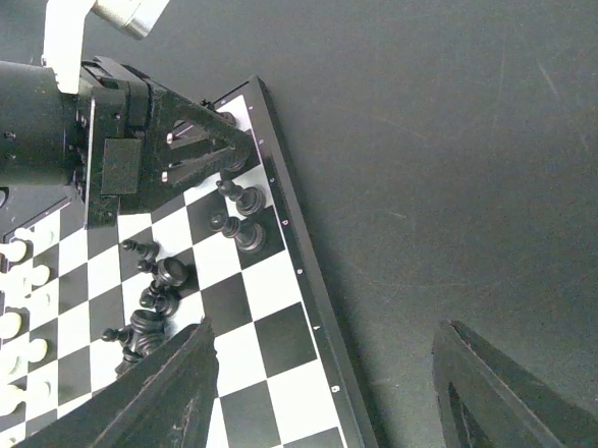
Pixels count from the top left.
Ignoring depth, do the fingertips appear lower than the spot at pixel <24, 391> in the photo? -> No.
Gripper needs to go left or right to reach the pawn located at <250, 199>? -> Horizontally, the pawn located at <250, 199> is offset from the gripper to the left.
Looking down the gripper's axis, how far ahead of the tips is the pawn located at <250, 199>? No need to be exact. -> The pawn located at <250, 199> lies ahead of the gripper tips, along the gripper axis, by 15cm.
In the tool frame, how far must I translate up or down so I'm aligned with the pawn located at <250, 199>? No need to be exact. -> For the arm to point straight at the pawn located at <250, 199>, its up/down shift in the gripper's frame is 3cm down.
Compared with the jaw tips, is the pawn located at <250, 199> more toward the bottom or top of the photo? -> The pawn located at <250, 199> is closer to the top edge than the jaw tips.
